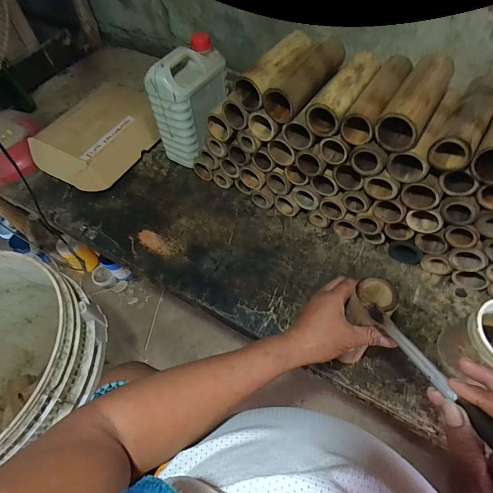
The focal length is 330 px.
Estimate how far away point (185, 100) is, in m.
0.699
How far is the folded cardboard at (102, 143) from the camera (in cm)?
81.4
